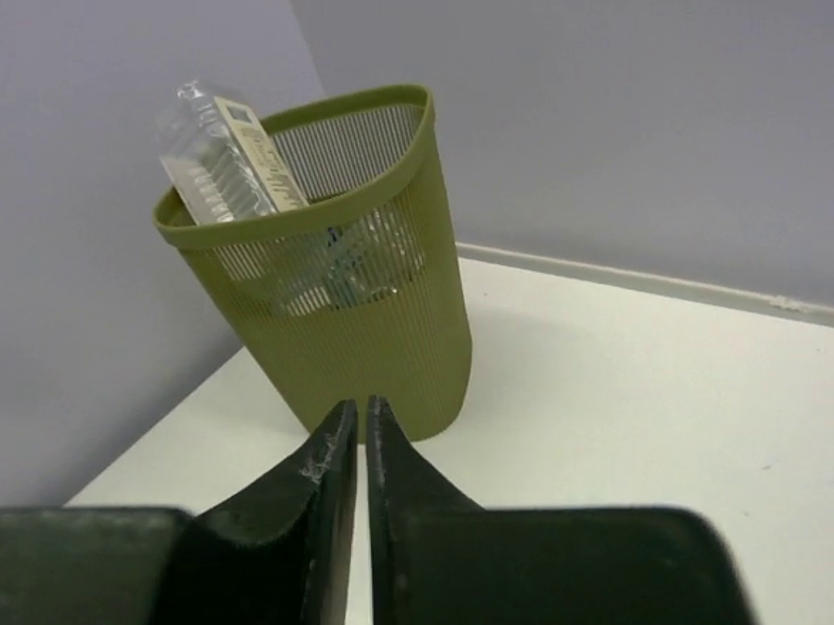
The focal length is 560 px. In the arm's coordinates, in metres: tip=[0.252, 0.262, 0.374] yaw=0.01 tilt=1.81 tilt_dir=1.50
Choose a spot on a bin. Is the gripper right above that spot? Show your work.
Bin: at (340, 289)
Where the gripper would land: below the picture
Offset right in the picture ≈ -0.067 m
Offset up in the picture ≈ 0.286 m
Picture right, in the arm's axes = (cos(yaw), sin(yaw)) = (cos(0.01), sin(0.01)) = (1.000, 0.010)
Picture up, in the arm's axes = (-sin(yaw), cos(yaw)) = (-0.010, 1.000)
Move = offset right · picture right + offset up · picture up = -0.067 · (1.000, 0.010) + 0.286 · (-0.010, 1.000) = (-0.070, 0.285) m
New position = tip + move = (0.252, 0.262) + (-0.070, 0.285) = (0.182, 0.547) m
Distance to move = √((-0.070)² + 0.285²) = 0.293 m
Lined up (within 0.02 m)? 0.293 ≥ 0.02, so no
